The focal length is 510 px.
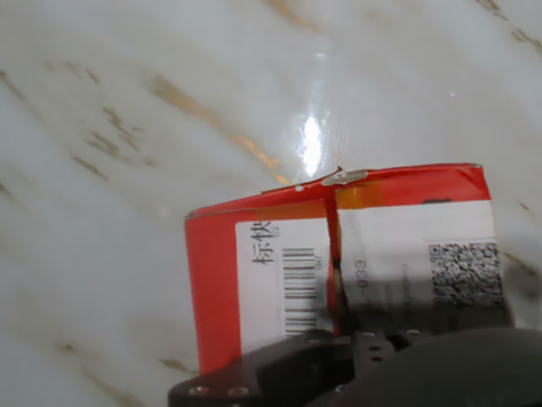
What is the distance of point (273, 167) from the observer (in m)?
0.347

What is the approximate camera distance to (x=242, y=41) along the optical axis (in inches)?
13.84

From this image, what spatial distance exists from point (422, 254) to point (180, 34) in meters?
0.245

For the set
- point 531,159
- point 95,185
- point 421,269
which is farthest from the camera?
point 95,185

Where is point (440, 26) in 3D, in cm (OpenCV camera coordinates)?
(11.3, -11.8, 33.9)

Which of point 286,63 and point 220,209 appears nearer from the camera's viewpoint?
point 220,209

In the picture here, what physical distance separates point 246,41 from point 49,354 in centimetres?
25.5

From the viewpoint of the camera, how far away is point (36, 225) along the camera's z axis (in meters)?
0.362

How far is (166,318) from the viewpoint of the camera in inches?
13.84

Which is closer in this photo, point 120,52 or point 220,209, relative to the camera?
point 220,209

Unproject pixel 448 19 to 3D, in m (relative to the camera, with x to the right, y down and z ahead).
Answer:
(0.118, -0.122, 0.338)

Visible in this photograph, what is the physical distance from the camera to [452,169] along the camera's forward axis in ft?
0.627

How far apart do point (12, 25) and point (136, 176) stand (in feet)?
0.456

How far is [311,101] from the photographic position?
0.346 metres

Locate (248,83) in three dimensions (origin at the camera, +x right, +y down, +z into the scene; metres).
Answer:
(-0.015, -0.082, 0.350)

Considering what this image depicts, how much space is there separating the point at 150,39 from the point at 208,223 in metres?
0.203

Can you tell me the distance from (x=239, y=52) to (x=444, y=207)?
210 millimetres

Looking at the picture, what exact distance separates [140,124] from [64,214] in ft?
0.267

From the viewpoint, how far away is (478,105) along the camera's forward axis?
1.099 ft

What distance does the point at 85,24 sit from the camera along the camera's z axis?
36.3 centimetres

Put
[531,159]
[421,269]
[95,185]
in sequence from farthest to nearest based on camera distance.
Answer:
1. [95,185]
2. [531,159]
3. [421,269]

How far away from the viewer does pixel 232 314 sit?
201 millimetres

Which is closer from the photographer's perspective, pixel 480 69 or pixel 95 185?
pixel 480 69
